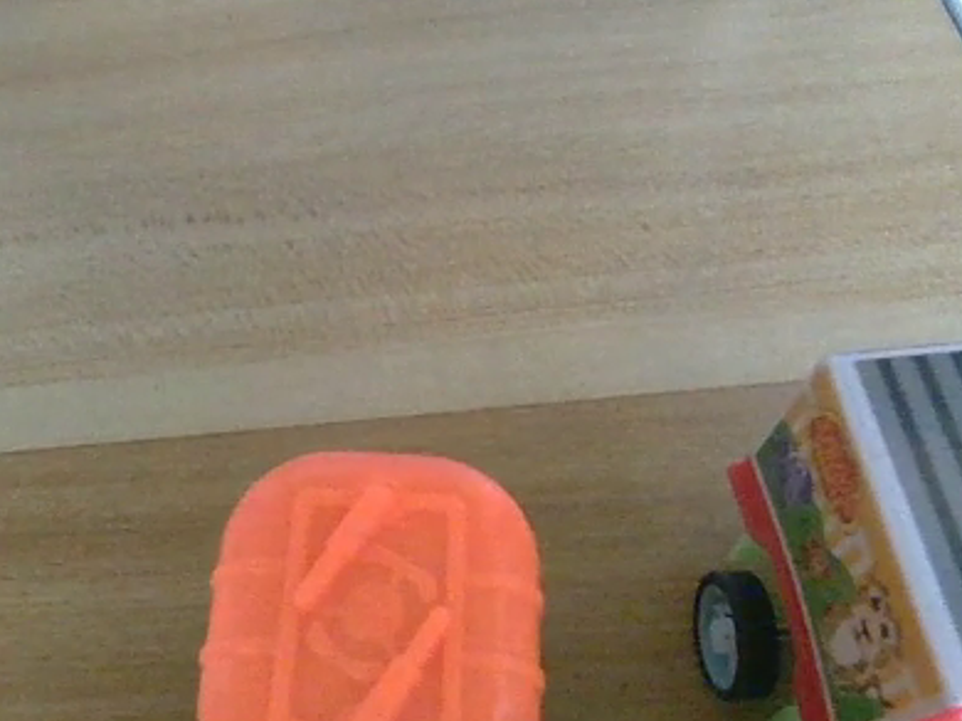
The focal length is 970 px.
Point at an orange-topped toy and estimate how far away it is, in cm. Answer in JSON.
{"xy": [371, 695], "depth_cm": 6.7}
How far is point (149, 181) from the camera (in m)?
0.138
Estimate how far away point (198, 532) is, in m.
0.112
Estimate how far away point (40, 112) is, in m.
0.146
